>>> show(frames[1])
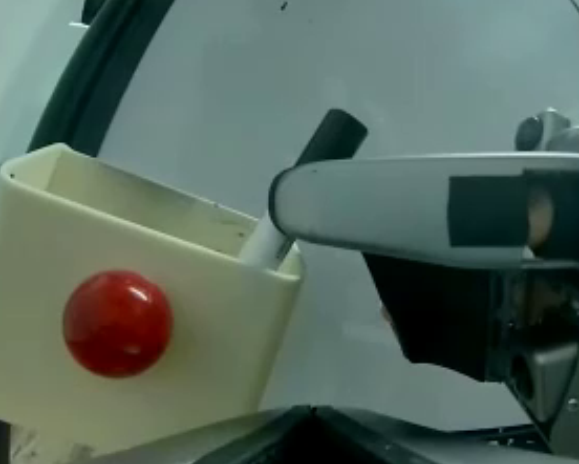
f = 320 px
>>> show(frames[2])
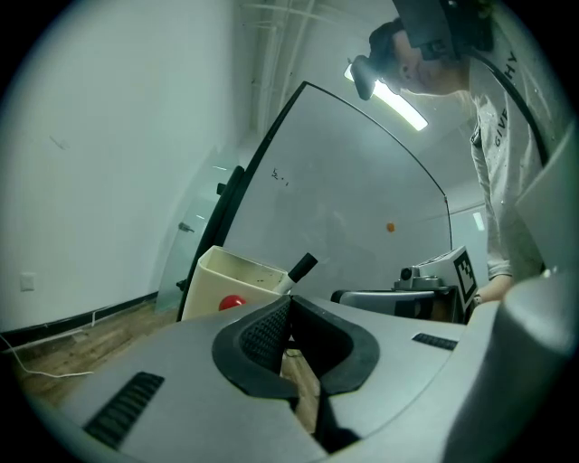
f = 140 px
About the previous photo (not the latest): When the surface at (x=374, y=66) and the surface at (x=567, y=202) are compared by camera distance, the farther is the surface at (x=374, y=66).
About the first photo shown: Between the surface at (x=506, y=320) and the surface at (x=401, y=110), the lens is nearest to the surface at (x=506, y=320).
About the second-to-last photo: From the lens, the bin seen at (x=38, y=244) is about 87mm away.
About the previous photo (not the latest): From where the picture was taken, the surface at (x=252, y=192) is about 222mm away.
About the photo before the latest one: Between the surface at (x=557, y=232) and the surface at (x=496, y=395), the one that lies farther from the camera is the surface at (x=496, y=395).
